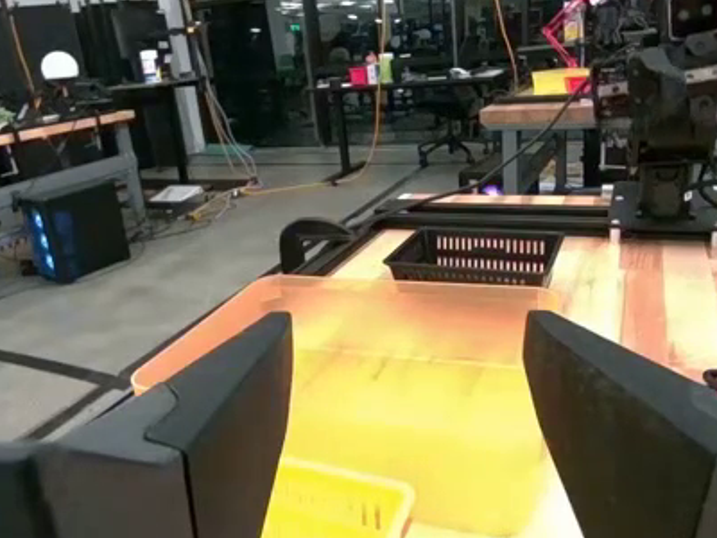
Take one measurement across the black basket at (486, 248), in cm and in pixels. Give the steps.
Physical span: about 17.2 cm
Edges: (393, 253), (554, 259)
Span in the image = sqrt((554 - 393)^2 + (259 - 253)^2) = 161 px
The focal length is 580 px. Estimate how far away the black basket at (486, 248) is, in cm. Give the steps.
Distance = focal length * physical span / span in the image = 580 * 17.2 / 161 = 62.0 cm
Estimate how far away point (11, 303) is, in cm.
284.4
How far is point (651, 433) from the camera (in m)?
0.068
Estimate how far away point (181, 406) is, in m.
0.069
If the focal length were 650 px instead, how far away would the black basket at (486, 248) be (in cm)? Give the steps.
Distance = focal length * physical span / span in the image = 650 * 17.2 / 161 = 69.4 cm
